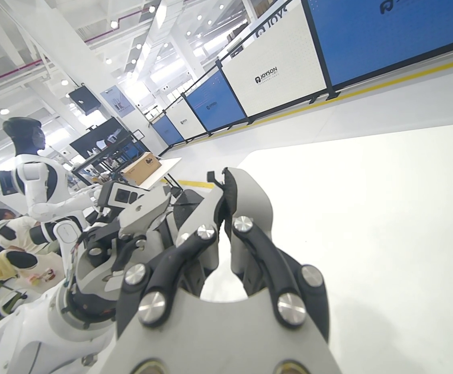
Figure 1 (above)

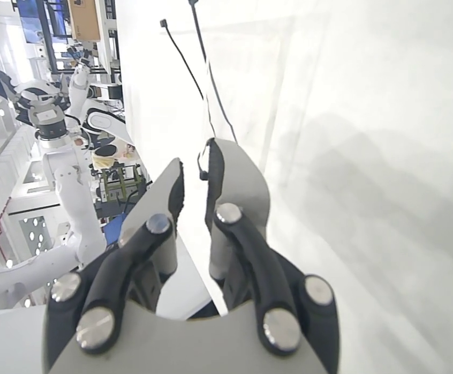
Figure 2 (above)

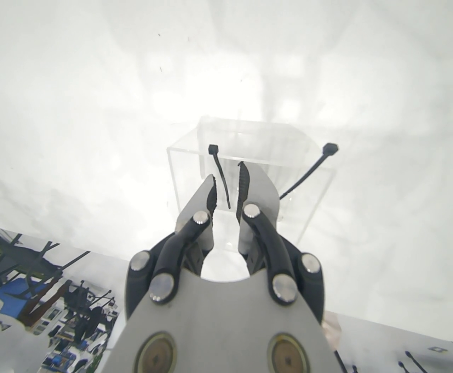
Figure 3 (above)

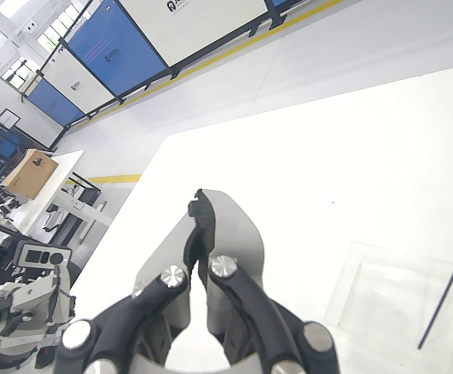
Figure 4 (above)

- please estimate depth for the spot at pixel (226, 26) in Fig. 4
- Somewhere near 2.50 m.
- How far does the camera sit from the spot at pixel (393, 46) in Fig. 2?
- I'd say 0.08 m.
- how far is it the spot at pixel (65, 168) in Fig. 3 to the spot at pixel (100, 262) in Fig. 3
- Looks like 3.18 m.
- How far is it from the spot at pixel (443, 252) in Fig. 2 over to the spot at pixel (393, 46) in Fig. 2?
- approx 0.07 m
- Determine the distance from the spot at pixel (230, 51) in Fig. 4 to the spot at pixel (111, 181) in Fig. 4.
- Just about 1.85 m.
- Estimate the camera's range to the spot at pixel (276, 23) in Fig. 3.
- It's about 0.08 m away.
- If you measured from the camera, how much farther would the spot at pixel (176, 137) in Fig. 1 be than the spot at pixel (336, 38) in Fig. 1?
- Roughly 3.26 m.
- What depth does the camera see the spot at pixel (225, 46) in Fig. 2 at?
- I'd say 0.17 m.
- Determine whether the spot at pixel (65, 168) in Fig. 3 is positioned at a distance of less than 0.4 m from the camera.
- yes
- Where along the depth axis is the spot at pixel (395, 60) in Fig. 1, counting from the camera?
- That's 1.53 m.
